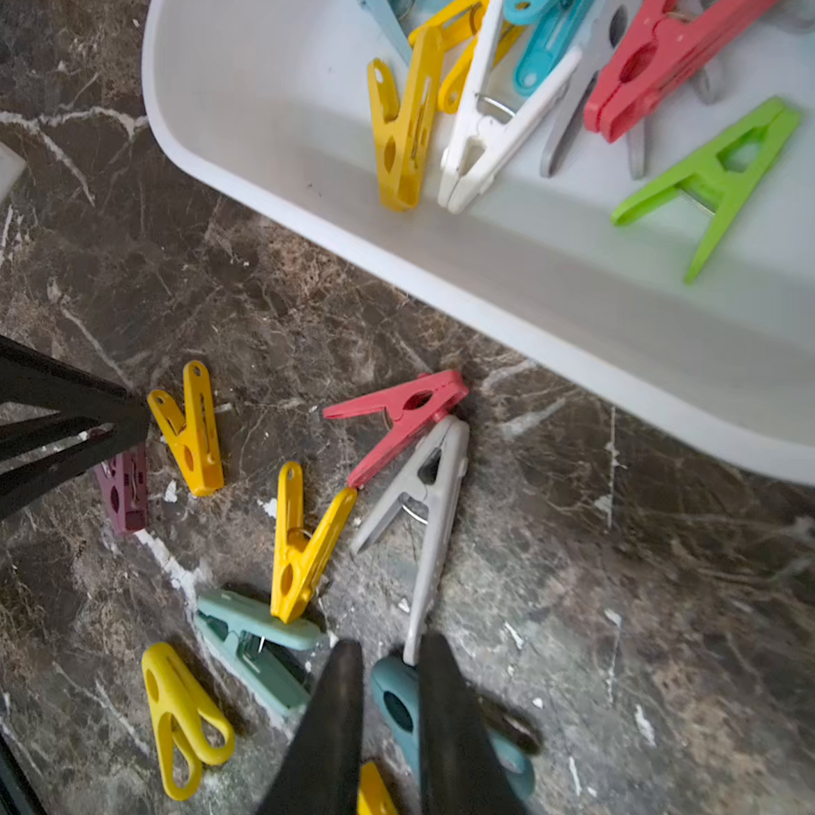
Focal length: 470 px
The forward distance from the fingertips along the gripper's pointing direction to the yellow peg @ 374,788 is 28 mm.
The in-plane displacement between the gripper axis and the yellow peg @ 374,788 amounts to 6 mm left and 103 mm down.
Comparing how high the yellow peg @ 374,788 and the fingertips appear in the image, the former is lower.
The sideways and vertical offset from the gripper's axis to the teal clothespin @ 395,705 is 2 mm right and 73 mm down.
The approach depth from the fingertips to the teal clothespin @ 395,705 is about 38 mm.
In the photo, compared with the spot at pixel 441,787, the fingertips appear higher.
